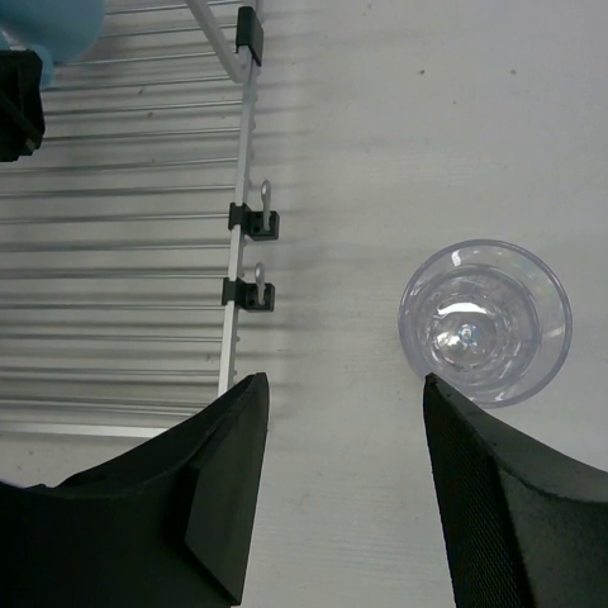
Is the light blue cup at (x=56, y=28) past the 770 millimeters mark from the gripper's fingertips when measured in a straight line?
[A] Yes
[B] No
[B] No
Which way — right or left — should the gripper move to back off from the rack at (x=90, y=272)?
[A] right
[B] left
[A] right
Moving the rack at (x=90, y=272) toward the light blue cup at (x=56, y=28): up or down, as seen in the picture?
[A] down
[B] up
[B] up
